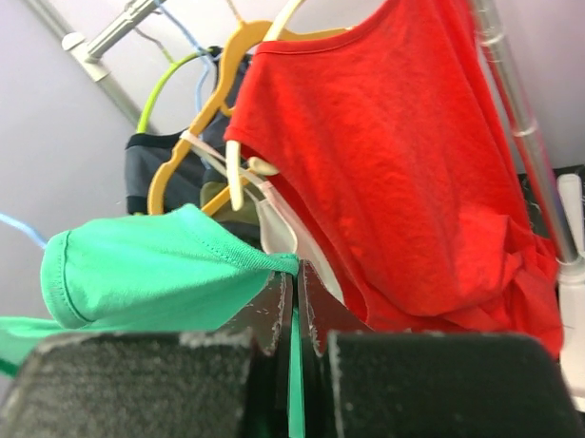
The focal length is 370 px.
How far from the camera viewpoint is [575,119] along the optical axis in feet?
1.858

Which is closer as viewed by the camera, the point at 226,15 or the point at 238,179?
the point at 238,179

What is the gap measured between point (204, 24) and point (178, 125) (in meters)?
0.305

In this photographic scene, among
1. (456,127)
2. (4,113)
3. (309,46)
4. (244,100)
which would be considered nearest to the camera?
(244,100)

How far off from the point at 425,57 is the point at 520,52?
0.866ft

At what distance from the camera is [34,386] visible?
0.031 m

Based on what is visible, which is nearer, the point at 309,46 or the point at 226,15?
the point at 309,46

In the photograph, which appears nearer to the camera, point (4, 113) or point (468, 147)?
point (468, 147)

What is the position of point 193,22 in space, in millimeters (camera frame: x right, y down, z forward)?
(-186, -371, 701)

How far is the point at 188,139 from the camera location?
0.358m

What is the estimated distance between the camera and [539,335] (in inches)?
16.84

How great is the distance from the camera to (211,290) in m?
0.147

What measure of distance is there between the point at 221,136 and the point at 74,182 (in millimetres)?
624

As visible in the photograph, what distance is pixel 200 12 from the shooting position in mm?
682

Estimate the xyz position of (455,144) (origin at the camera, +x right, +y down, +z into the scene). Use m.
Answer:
(0.182, -0.083, 0.411)

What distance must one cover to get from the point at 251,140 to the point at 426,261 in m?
0.214

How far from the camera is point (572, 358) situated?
40.8cm

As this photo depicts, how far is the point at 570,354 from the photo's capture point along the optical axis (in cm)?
41.1

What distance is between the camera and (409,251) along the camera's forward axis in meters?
0.363

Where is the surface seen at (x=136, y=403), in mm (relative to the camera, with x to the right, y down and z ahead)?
(-13, 15, 30)

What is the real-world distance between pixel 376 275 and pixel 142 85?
77.4cm

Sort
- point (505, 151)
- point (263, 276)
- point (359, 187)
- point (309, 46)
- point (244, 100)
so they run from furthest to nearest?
1. point (505, 151)
2. point (359, 187)
3. point (309, 46)
4. point (244, 100)
5. point (263, 276)

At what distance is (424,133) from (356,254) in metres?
0.143
